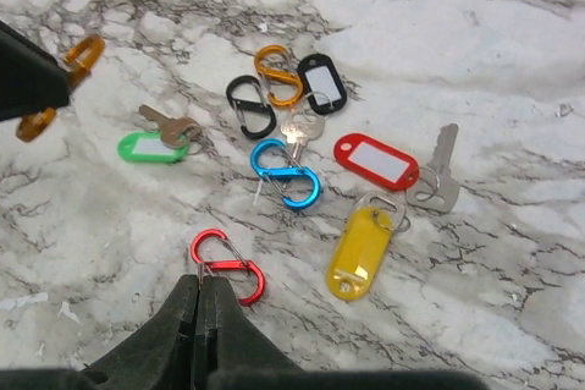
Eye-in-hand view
If you scanned the image starting at its left edge, which would you reach last, the red-tagged key at (359, 153) or the red carabiner at (215, 265)?

the red-tagged key

Would shifting the red carabiner at (215, 265) to the left, in the camera's view, reduce its clearance from the yellow key tag at (362, 248)?

no

To slide the yellow key tag at (362, 248) until it touches the orange carabiner at (269, 73), which way, left or right, must the yellow key tag at (362, 248) be pushed as seen in the image?

left

To keep the orange carabiner at (269, 73) from colliding with the red-tagged key at (359, 153), which sideways direction in the image should it not be moved, left or right?

right

